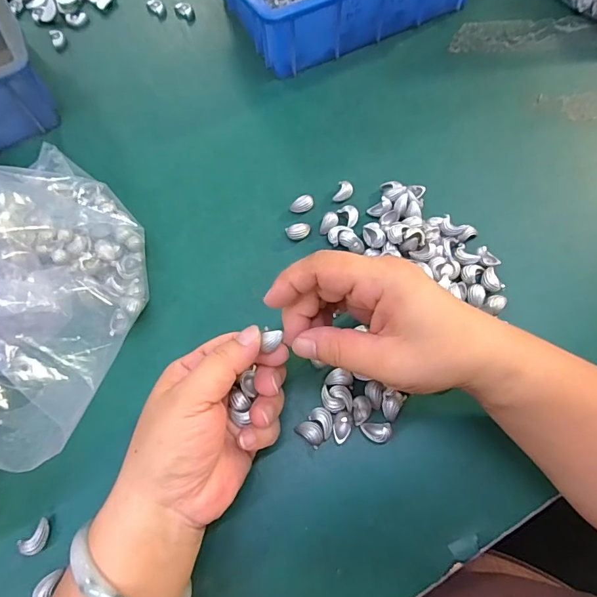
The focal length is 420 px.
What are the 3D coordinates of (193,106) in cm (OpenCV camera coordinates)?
(-10.2, -18.7, 40.1)

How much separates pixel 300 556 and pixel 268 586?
0.02 meters

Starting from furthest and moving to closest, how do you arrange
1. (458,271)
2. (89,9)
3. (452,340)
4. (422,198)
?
(89,9) → (422,198) → (458,271) → (452,340)

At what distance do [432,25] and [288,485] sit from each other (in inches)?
17.63

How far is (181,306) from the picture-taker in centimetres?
32.5

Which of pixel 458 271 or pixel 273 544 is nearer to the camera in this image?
pixel 273 544

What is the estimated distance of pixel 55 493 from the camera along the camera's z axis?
280 mm

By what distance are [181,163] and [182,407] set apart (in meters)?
0.25

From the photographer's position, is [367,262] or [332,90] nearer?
[367,262]

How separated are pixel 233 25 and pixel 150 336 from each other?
346 mm

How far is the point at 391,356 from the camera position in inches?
8.29

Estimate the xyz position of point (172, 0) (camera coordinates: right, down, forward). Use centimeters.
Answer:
(-13.9, -32.9, 45.1)

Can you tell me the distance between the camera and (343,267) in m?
0.21

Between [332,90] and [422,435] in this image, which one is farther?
[332,90]

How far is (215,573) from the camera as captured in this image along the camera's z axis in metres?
0.26

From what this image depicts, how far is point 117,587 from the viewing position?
0.643 ft

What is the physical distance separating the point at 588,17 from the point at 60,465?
1.995ft

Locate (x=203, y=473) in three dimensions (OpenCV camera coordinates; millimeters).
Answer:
(-48, 89, 216)

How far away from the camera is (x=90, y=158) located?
1.230ft

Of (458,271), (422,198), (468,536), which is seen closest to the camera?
(468,536)

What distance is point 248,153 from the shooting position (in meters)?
0.38

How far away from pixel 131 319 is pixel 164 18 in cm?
35.1

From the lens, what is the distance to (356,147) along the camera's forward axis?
1.235 ft
